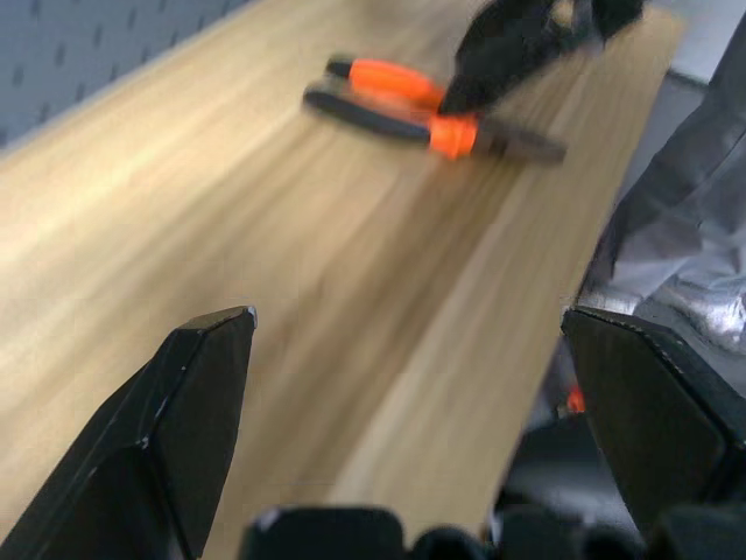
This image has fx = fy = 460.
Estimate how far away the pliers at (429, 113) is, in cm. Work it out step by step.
Physical span ≈ 15.7 cm
Edges: (326, 78), (562, 158)
Apparent span = √((562 − 326)² + (158 − 78)²) = 249 px
Distance = focal length × physical span ÷ apparent span = 460 × 15.7 ÷ 249 = 29.0 cm
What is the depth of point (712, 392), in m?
0.065
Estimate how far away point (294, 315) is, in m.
0.209
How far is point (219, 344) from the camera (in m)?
0.082
